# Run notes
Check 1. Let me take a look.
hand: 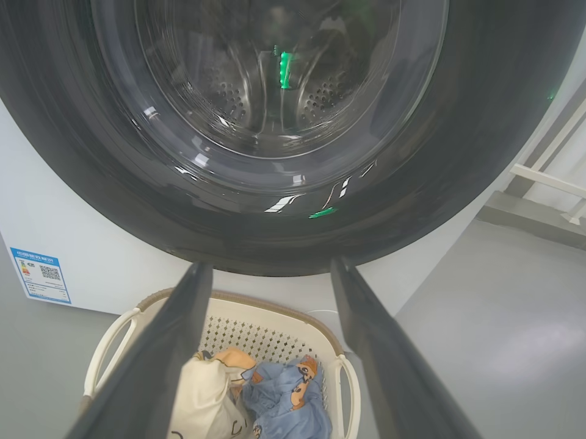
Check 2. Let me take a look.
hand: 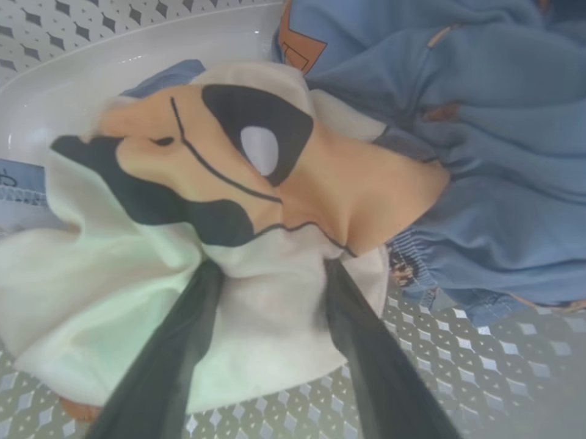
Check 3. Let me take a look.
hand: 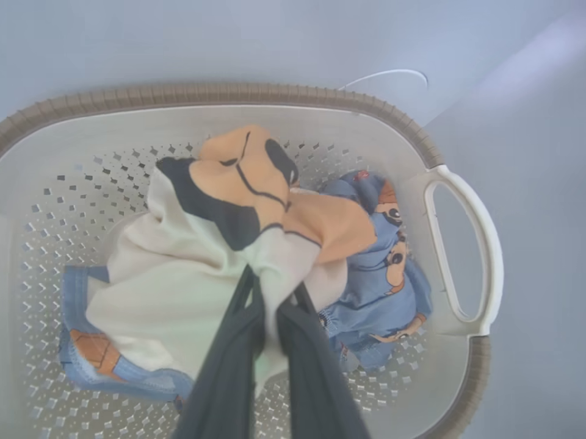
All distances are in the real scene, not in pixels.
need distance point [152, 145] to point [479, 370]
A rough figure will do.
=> 265 mm
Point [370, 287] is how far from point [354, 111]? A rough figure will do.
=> 127 mm
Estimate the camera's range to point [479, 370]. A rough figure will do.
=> 184 mm
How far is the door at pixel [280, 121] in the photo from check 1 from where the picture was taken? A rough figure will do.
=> 348 mm
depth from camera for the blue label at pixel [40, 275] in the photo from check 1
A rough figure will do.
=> 418 mm
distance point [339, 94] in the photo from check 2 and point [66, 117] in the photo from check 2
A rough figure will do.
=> 142 mm
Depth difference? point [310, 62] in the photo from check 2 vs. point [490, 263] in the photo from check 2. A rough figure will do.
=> 34 mm
